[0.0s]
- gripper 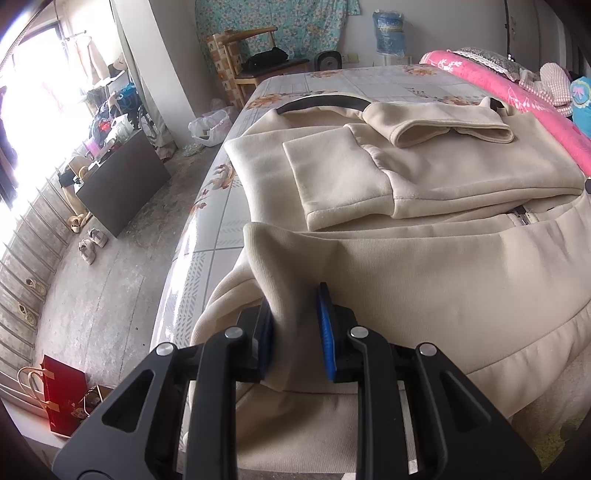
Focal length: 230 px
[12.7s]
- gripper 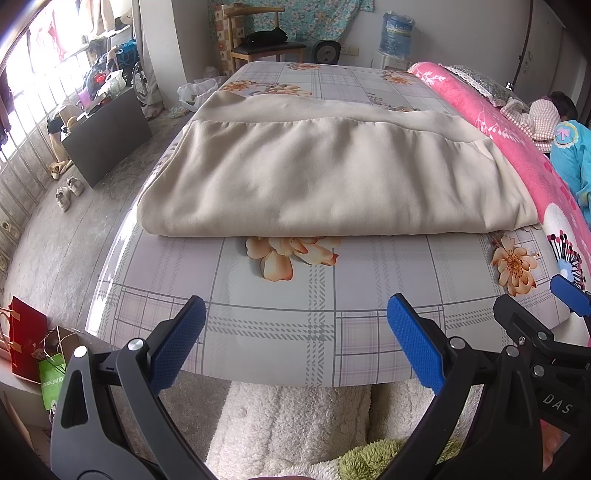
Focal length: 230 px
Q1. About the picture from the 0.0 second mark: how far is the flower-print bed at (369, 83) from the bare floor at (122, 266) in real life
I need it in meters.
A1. The distance is about 1.269 m.

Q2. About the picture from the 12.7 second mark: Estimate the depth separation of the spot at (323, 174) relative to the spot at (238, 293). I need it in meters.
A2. About 0.035 m further away.

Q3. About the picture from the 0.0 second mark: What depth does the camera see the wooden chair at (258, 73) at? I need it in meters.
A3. 1.036 m from the camera.

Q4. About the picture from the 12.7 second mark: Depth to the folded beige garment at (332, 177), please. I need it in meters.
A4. Its depth is about 0.208 m.

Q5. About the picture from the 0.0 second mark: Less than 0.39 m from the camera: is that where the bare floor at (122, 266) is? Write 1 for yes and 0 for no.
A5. 0

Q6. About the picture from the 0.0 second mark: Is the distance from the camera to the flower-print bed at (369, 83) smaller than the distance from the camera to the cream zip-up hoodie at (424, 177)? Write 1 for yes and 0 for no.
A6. 0

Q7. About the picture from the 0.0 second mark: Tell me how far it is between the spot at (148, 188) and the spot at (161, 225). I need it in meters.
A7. approx 0.375 m

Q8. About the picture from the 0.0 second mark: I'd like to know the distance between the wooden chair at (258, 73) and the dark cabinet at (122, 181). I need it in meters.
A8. Close to 0.995 m.

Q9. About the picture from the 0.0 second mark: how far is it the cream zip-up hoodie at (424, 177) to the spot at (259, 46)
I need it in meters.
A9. They're about 1.966 m apart.

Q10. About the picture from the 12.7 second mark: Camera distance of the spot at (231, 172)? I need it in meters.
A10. Approximately 0.218 m.

